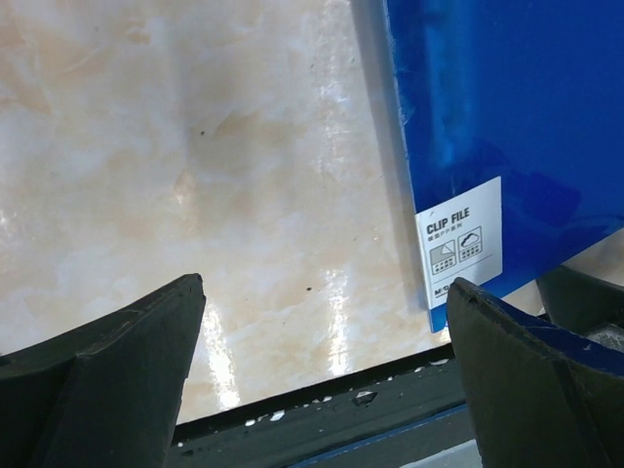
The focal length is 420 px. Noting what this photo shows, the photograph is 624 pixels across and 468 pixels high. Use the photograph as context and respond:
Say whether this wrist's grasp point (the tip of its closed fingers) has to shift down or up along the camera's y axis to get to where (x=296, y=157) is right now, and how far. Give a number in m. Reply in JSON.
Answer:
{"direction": "up", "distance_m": 0.055}

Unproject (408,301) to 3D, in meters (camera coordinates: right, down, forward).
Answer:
(0.062, 0.044, 0.271)

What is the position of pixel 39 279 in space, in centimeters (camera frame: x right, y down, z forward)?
(-12.0, 2.0, 18.7)

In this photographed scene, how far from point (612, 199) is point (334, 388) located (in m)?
0.229

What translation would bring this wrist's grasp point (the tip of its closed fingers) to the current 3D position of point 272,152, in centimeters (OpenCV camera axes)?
(-2.1, -5.6, 4.3)

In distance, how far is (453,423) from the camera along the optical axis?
1.162ft

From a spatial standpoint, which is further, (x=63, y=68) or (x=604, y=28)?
(x=604, y=28)

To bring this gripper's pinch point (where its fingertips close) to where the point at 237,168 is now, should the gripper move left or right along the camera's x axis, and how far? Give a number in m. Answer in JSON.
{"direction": "left", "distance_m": 0.037}

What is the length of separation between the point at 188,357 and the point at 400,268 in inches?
5.94

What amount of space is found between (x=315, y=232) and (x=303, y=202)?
0.78 inches

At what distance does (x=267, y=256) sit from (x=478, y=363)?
5.00 inches

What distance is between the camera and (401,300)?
0.880ft

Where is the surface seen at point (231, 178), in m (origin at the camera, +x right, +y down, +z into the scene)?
(-0.036, -0.025, 0.192)

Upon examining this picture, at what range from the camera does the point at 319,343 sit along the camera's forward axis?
26.4cm

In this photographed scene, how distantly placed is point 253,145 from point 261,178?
17 mm

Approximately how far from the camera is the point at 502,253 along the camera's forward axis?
0.253 meters

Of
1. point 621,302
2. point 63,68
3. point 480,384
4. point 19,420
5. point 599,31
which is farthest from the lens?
point 621,302

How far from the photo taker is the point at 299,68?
17.8 centimetres

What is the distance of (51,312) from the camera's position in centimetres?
19.7

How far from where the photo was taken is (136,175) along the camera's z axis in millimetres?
178

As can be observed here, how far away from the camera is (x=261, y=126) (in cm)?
18.4

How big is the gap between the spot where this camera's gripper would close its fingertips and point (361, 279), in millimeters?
103

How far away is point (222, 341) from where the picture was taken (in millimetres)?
239

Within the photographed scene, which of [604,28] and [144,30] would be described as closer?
[144,30]

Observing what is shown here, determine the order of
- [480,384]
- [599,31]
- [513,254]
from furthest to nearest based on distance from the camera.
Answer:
[513,254]
[599,31]
[480,384]

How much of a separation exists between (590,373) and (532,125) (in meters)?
0.187
